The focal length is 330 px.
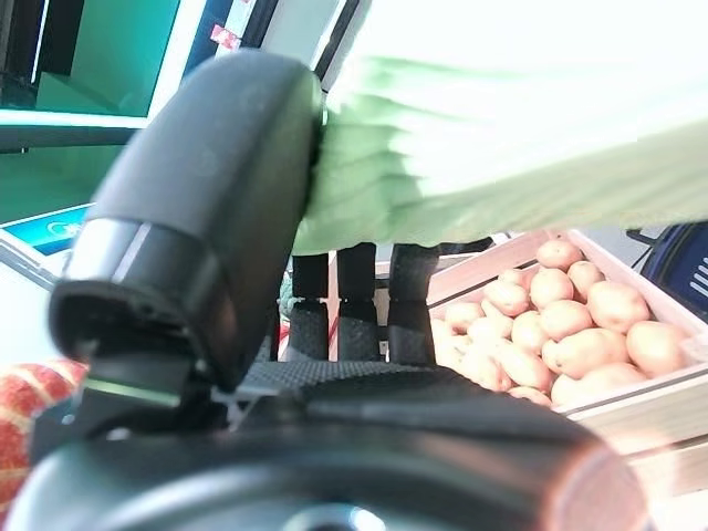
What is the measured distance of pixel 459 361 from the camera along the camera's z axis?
0.585m

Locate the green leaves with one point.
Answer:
[486,143]

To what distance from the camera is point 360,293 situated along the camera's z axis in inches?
5.66

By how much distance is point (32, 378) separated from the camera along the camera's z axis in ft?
1.202

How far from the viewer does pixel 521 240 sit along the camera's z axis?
2.217 feet
